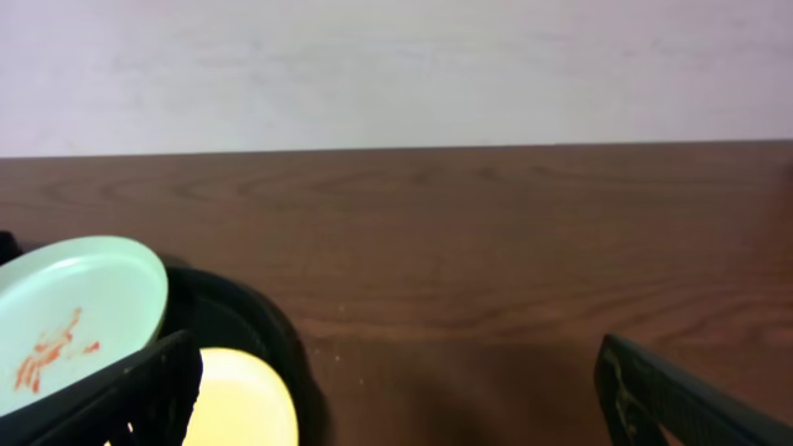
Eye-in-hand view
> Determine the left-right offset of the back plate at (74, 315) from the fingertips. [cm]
27.9 cm to the left
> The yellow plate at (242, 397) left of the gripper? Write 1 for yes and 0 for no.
1
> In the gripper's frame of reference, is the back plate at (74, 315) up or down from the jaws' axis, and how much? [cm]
14.8 cm down
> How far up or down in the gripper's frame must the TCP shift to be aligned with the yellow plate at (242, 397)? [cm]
15.6 cm down
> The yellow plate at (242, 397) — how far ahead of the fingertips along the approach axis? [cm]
13.0 cm
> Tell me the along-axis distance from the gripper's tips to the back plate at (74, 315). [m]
0.208 m
